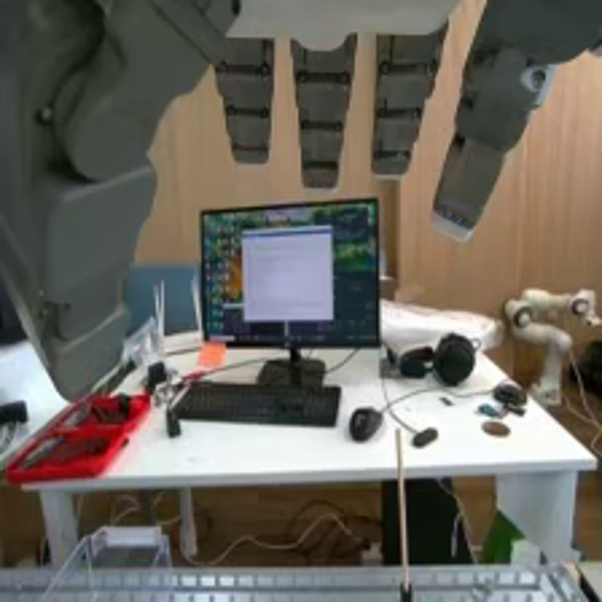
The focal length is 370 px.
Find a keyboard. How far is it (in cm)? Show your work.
Position in the image: (210, 401)
Edge pixels: (181, 399), (337, 408)
Span in the image = sqrt((337 - 181)^2 + (408 - 399)^2) = 156 px
Physical span ≈ 42.6 cm
Depth = focal length * physical span / span in the image = 370 * 42.6 / 156 = 101.0 cm
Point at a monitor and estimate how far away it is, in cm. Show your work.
Position in the image: (288, 278)
Edge pixels: (202, 290), (377, 290)
Span in the image = 377 - 202 = 175 px
Physical span ≈ 52.7 cm
Depth = focal length * physical span / span in the image = 370 * 52.7 / 175 = 111.4 cm
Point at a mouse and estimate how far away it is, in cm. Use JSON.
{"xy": [364, 423], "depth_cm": 83.3}
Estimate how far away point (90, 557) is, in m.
0.440
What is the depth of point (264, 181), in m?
2.643
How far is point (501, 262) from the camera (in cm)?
255.6
